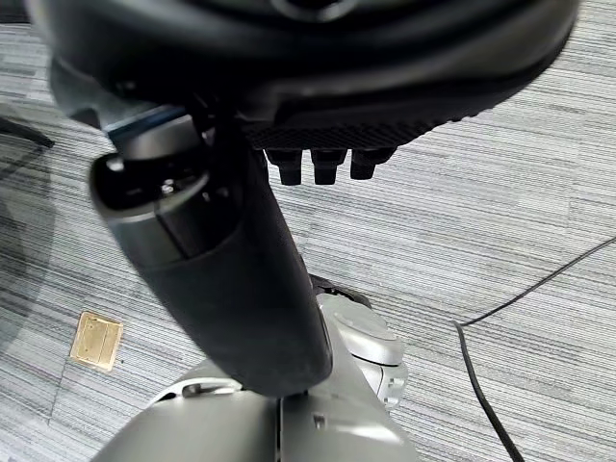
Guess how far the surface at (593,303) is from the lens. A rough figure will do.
about 57 centimeters

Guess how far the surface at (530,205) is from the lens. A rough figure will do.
about 61 centimeters

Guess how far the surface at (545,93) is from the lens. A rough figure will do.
about 61 centimeters

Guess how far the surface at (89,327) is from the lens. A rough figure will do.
about 69 centimeters

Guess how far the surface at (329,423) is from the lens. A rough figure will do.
about 10 centimeters

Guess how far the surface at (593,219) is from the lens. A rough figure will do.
about 60 centimeters

